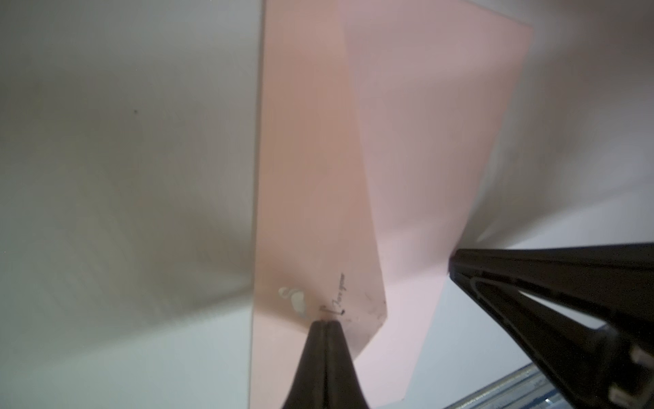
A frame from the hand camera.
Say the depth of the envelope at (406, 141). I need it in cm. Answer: Close to 9.4 centimetres.
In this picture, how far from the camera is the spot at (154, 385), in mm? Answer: About 107 millimetres.
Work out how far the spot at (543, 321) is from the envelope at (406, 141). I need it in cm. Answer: 10.5 centimetres
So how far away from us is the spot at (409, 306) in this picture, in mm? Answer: The spot at (409, 306) sits about 138 millimetres away.
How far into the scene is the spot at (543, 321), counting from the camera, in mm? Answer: Somewhere near 109 millimetres.
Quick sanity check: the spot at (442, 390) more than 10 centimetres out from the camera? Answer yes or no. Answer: Yes.
